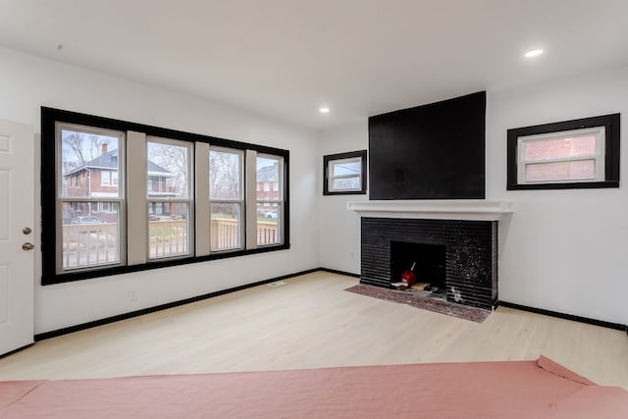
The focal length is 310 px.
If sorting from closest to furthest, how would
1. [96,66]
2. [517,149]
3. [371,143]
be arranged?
[96,66] < [517,149] < [371,143]

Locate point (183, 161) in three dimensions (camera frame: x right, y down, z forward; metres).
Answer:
(-1.71, -0.63, 4.06)

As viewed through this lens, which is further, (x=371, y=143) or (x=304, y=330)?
(x=371, y=143)

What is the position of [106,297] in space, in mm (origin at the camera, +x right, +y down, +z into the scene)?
(-2227, 948, 3318)

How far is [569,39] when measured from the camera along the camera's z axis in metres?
2.65

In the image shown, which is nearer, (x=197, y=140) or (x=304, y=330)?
(x=304, y=330)

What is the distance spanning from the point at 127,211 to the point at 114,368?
1.71 meters

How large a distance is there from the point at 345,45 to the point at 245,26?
871 mm

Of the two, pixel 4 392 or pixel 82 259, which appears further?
pixel 82 259

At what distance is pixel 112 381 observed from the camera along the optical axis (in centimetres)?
220

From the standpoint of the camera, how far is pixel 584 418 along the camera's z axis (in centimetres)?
140

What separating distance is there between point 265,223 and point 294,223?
1.81 ft

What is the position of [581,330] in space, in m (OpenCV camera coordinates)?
(2.73, 1.23, 3.16)

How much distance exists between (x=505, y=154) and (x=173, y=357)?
422cm

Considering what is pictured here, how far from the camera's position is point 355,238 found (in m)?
5.41

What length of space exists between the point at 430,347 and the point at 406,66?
2.74m

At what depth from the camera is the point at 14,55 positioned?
2777 mm

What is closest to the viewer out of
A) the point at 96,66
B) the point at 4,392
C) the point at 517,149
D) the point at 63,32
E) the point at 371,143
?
the point at 4,392

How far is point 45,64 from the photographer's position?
9.66 feet

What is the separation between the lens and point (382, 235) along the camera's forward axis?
473 centimetres

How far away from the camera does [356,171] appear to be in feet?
17.7

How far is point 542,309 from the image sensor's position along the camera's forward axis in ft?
11.8

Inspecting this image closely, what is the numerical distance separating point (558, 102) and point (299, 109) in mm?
3170
